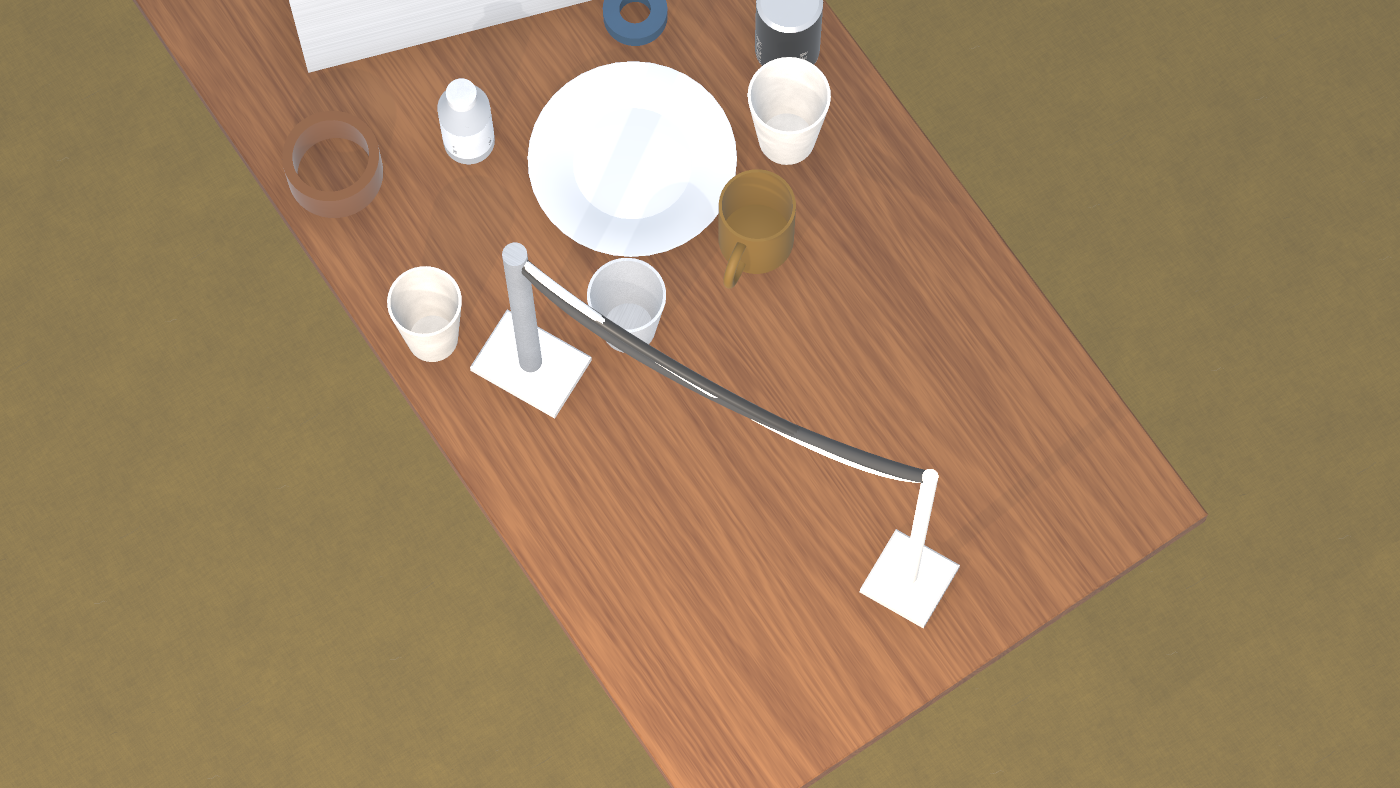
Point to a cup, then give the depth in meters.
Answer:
[426, 311], 3.651 meters

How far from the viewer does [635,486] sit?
3612mm

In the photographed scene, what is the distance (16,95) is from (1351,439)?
5.677ft

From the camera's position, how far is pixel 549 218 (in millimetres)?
3677

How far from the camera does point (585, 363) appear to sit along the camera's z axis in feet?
11.926

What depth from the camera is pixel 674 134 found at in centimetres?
371.9

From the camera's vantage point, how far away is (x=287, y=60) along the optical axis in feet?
12.298

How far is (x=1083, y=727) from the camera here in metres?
4.441

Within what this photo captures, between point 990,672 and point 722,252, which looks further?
point 990,672

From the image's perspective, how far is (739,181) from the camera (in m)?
3.622

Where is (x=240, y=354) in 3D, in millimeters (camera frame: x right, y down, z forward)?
(-570, -49, 4587)

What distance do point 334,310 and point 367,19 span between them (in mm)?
986

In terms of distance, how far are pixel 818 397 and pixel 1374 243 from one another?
1242 mm

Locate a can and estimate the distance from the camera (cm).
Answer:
[788, 29], 362.7 cm

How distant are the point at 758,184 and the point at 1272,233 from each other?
1.189m

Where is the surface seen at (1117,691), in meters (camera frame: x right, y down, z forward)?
(0.503, 0.358, 4.454)

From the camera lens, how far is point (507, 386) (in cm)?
362.8

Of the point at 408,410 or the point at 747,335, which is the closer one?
the point at 747,335

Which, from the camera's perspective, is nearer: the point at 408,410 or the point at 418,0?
the point at 418,0
